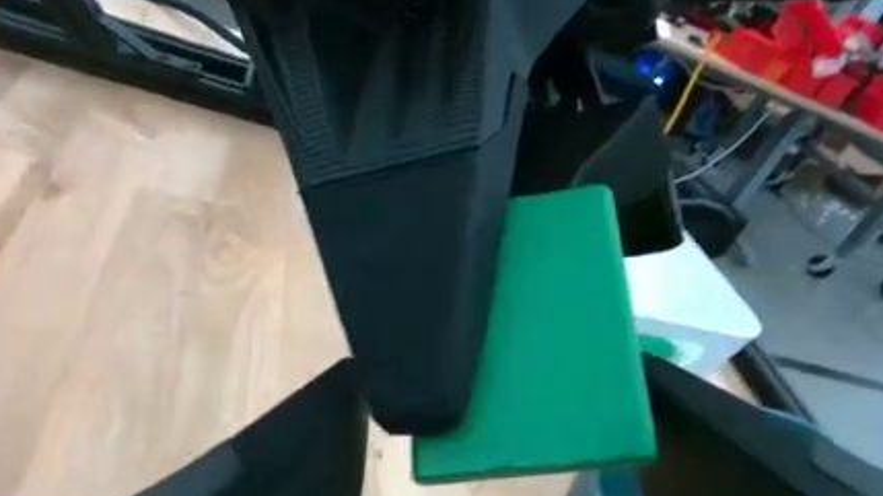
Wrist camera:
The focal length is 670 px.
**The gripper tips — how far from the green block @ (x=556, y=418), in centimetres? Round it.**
Around 3 cm

